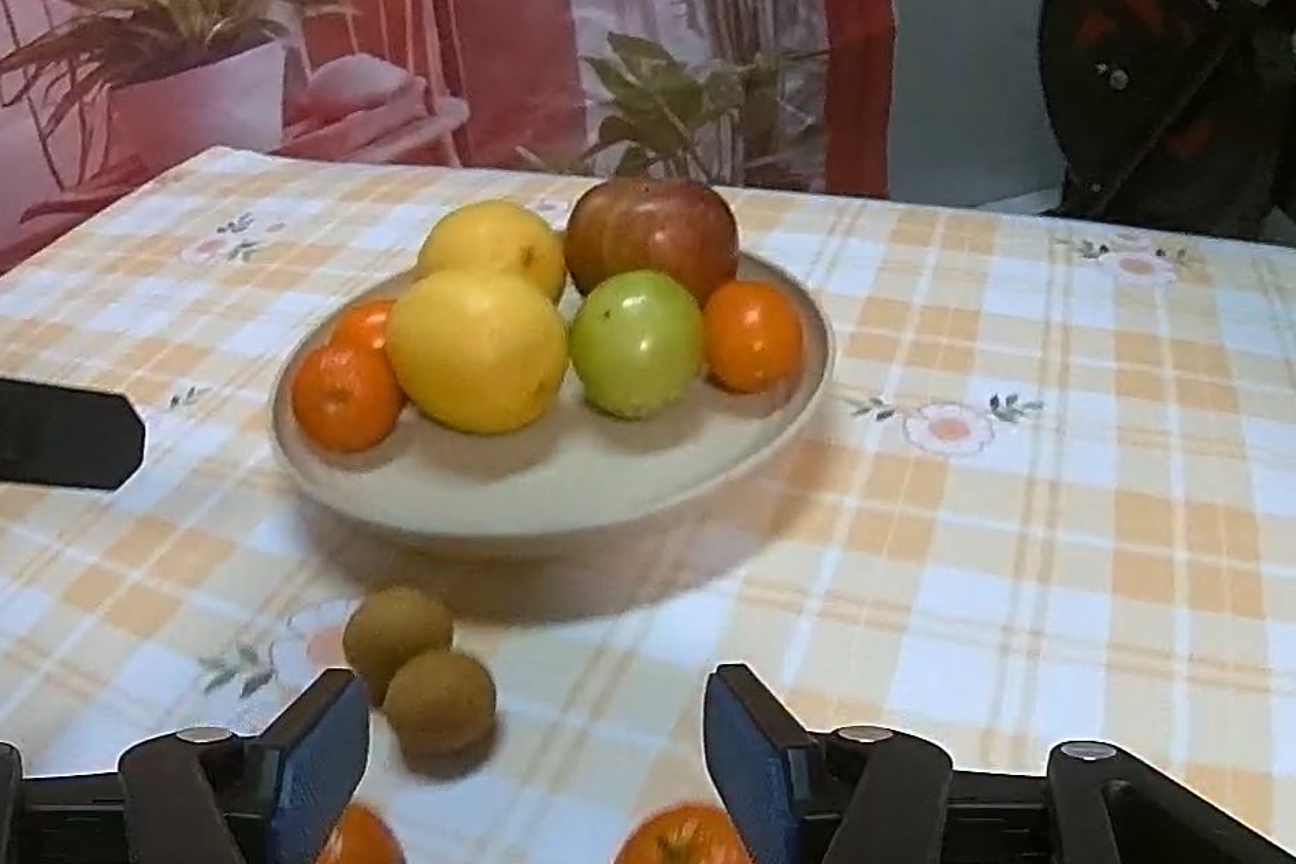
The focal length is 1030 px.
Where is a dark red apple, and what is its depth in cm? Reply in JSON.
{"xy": [632, 222], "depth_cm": 36.1}
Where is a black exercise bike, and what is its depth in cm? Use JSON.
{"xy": [1187, 6], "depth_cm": 99.6}
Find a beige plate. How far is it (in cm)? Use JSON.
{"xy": [526, 494], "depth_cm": 32.9}
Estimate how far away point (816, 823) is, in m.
0.094
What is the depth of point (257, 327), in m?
0.465
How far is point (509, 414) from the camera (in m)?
0.332
